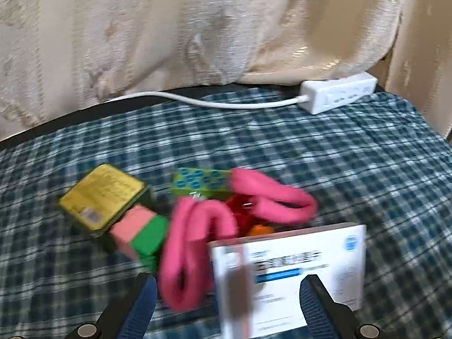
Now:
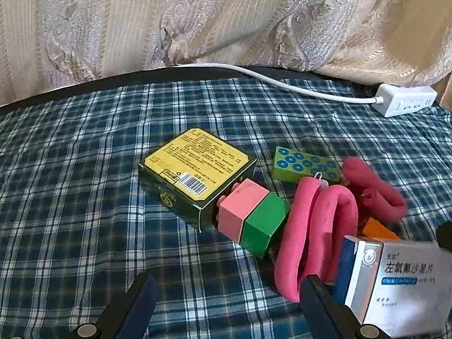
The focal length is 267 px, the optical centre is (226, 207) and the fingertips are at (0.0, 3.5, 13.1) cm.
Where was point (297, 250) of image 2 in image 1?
[173, 264]
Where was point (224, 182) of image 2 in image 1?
[118, 211]
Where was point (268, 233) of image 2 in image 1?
[148, 251]
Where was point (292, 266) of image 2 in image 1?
[170, 278]
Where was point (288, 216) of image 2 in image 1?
[168, 234]
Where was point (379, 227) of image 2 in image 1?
[265, 230]
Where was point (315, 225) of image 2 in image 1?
[189, 239]
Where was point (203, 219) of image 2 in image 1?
[107, 245]
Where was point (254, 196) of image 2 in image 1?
[140, 220]
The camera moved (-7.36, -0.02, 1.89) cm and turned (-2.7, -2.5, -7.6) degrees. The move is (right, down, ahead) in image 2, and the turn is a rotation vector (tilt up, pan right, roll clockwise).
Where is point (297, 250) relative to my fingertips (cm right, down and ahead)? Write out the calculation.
In image 1: (173, 264)
Lens distortion: small
With the camera's turn undone = (173, 264) rotated by (2.7, 2.5, 7.6) degrees = (179, 244)
Parallax in x = 179 − 297 = -118 px
Pixels from centre = 179 − 226 = -47 px
Depth = (focal length × move right − pixels from centre × move ahead) / parallax = (267 × (-7.36) − (-47) × 1.89) / (-118) = (-1965.12 − (-88.83)) / (-118) = -1876.29 / (-118) = 15.9 cm
Right of the camera ≈ 4.4 cm
Down from the camera ≈ 2.7 cm
Offset = (right, down, depth) − fingertips = (4.4, 2.7, 15.9) − (0.0, 3.5, 13.1) = (4.4, -0.8, 2.8) cm
Between the fingers? no
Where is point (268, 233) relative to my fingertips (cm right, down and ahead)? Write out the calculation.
In image 1: (148, 251)
Lens distortion: small
With the camera's turn undone = (148, 251) rotated by (2.7, 2.5, 7.6) degrees = (157, 228)
Parallax in x = 157 − 268 = -111 px
Pixels from centre = 157 − 226 = -69 px
Depth = (focal length × move right − pixels from centre × move ahead) / parallax = (267 × (-7.36) − (-69) × 1.89) / (-111) = (-1965.12 − (-130.41)) / (-111) = -1834.71 / (-111) = 16.5 cm
Right of the camera = (x − centre x) × depth / focal length = (268 − 226) × 16.5 / 267 = 2.6 cm
Down from the camera = (y − centre y) × depth / focal length = (233 − 207) × 16.5 / 267 = 1.6 cm
Offset = (right, down, depth) − fingertips = (2.6, 1.6, 16.5) − (0.0, 3.5, 13.1) = (2.6, -1.9, 3.4) cm
Between the fingers? no
